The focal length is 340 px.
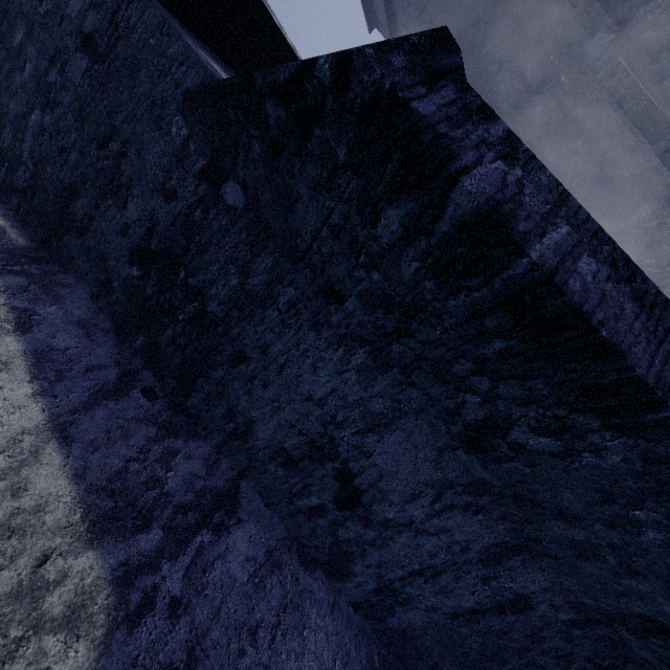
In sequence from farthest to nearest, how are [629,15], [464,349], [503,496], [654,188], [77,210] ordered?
[654,188] > [629,15] > [77,210] > [503,496] > [464,349]

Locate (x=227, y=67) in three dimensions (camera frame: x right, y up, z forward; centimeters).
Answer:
(-116, 289, 362)

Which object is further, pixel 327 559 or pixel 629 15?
pixel 629 15

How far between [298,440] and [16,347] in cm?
239

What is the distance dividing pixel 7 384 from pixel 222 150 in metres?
2.32

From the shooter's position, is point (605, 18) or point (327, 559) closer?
point (327, 559)

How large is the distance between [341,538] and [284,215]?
2.98 m

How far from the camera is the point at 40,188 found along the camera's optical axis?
129 inches

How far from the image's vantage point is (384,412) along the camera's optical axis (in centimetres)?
279

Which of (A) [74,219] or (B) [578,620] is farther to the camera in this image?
(A) [74,219]

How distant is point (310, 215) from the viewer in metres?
2.23

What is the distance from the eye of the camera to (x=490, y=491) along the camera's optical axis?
264 cm

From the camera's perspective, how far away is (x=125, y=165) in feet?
9.65

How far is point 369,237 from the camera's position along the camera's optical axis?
2029mm

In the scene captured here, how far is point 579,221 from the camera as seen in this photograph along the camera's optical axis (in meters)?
1.68

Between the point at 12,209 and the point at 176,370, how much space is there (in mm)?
2374

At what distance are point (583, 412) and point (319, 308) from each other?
6.04 feet

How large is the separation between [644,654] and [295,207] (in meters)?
4.17

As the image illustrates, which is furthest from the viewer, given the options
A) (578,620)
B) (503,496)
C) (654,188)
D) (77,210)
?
(654,188)

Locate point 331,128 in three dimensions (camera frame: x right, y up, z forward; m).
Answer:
(-0.02, 1.06, 1.72)

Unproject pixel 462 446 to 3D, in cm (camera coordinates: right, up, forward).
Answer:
(98, -86, 258)

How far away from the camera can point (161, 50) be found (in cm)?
261

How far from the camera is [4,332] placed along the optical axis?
104 inches
